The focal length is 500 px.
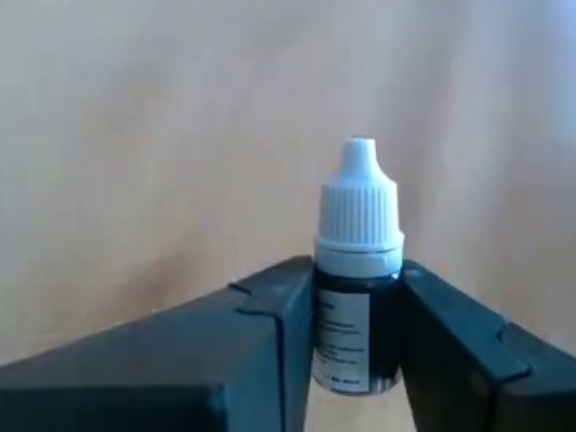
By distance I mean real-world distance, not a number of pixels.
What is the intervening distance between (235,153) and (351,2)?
0.078 metres

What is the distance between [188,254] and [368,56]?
10.0cm

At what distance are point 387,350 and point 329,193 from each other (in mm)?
31

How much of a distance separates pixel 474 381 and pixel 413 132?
0.461ft

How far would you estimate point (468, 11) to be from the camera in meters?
0.210

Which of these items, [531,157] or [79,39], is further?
[531,157]

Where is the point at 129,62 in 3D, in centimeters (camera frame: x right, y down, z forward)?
(-4.8, -4.7, 15.3)

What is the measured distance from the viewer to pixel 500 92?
212 millimetres

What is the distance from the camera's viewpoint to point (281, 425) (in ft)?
0.208

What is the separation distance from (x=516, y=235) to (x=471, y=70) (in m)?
0.072

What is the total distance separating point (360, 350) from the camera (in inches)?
3.67

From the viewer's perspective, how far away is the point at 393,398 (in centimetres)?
17.4

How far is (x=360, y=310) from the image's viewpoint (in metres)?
0.093

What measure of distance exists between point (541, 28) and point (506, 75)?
3.8 centimetres

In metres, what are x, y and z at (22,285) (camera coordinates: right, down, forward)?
(-0.070, 0.018, 0.136)

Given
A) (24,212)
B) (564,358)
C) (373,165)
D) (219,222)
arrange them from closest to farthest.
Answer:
1. (564,358)
2. (373,165)
3. (24,212)
4. (219,222)

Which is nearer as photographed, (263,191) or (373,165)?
(373,165)

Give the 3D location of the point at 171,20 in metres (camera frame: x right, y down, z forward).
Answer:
(-0.037, -0.063, 0.159)

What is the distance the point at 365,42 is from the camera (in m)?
0.187

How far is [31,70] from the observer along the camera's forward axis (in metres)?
0.142

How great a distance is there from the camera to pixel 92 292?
0.142m

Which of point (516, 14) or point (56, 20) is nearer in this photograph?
point (56, 20)

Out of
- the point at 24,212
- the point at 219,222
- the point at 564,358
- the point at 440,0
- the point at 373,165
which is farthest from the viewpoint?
the point at 440,0
